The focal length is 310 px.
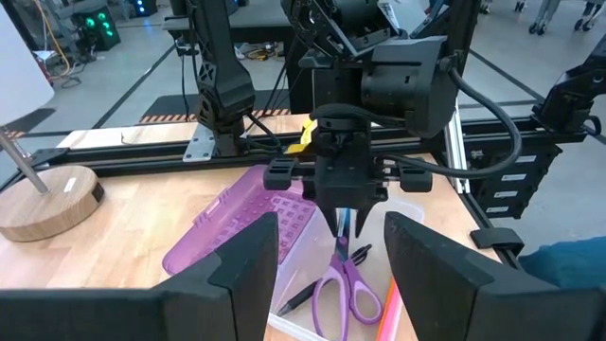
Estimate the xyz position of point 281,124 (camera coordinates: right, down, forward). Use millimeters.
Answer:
(-50, -103, 649)

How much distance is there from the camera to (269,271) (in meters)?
0.090

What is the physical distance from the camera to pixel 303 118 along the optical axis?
2.182 ft

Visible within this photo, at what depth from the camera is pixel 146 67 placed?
3547mm

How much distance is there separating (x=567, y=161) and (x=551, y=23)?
3.373 meters

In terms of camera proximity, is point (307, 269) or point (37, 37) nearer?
point (307, 269)

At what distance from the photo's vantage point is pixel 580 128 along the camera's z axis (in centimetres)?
54.2

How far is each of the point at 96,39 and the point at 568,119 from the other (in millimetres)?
5166

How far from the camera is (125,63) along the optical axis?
3.719 m

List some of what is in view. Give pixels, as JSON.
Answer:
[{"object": "clear plastic pencil case", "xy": [294, 276]}]

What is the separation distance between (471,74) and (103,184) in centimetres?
323.7

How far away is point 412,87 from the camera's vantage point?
22.7cm

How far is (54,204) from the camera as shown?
443 millimetres

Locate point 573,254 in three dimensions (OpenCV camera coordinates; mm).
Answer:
(328, 99, 372)

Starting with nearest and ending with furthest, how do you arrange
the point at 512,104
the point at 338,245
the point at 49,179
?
1. the point at 338,245
2. the point at 49,179
3. the point at 512,104

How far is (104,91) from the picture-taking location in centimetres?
306.3

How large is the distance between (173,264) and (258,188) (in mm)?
160

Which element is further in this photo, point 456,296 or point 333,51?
point 333,51
